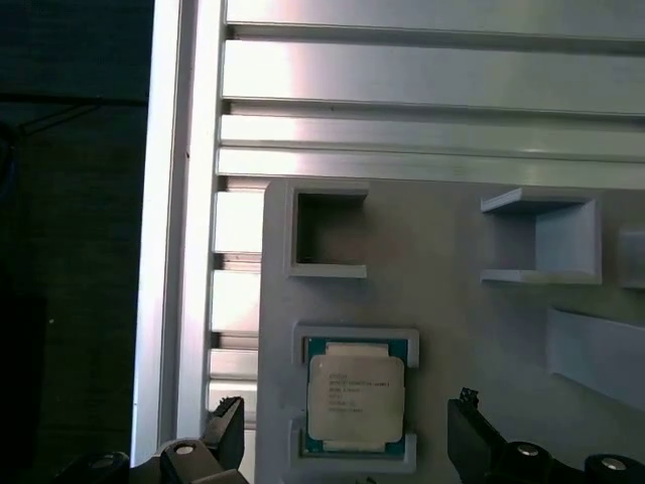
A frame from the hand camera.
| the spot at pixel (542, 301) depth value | 195mm |
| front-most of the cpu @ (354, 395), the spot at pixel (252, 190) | The cpu @ (354, 395) |
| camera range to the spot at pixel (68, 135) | 1053mm |
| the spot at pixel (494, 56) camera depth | 206mm |
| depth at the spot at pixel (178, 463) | 93mm |
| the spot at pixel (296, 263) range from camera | 160mm |
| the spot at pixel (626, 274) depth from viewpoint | 193mm |
